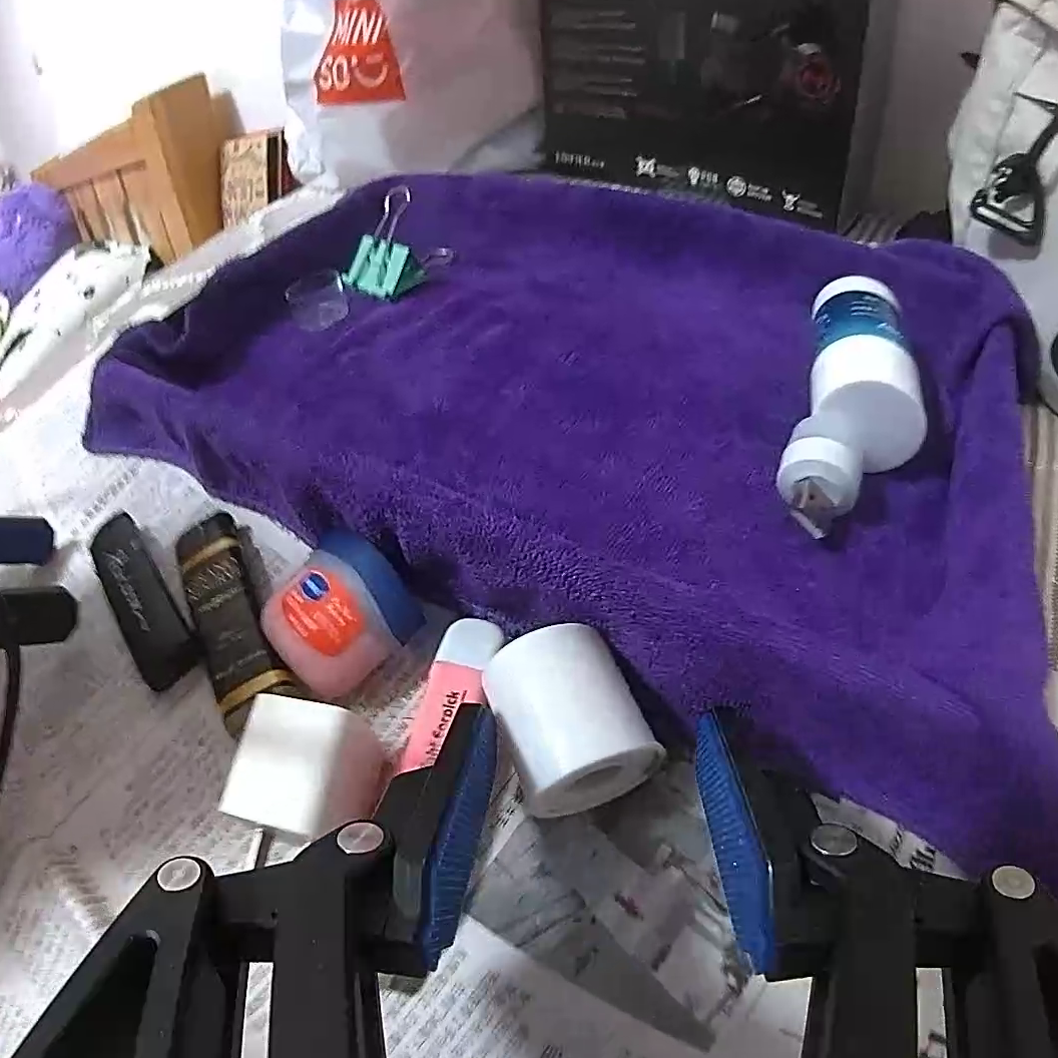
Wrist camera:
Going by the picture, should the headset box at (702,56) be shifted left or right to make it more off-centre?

right

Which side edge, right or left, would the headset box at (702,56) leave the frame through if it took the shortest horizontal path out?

right

